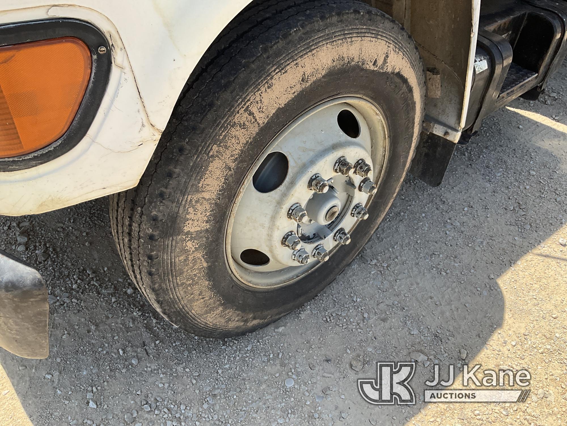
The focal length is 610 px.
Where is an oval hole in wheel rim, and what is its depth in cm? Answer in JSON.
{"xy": [271, 172], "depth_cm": 164.2}
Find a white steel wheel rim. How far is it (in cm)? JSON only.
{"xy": [303, 163], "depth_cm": 164.5}
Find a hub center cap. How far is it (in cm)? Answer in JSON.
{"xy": [323, 206], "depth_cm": 172.4}
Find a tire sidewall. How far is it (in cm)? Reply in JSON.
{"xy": [245, 146], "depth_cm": 143.0}
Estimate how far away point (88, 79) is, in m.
1.147
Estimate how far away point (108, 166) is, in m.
1.234
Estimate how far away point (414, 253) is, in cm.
226.4
